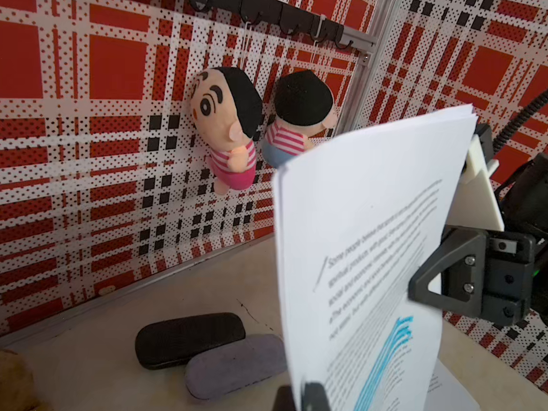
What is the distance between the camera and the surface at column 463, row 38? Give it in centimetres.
About 64.9 centimetres.
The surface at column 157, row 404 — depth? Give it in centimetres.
42.9 centimetres.
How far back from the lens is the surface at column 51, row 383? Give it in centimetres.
The camera is 42.6 centimetres from the surface at column 51, row 383.
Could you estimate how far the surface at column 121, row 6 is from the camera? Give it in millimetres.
390 millimetres or so.
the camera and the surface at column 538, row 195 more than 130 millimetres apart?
Yes
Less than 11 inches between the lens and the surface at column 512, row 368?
No
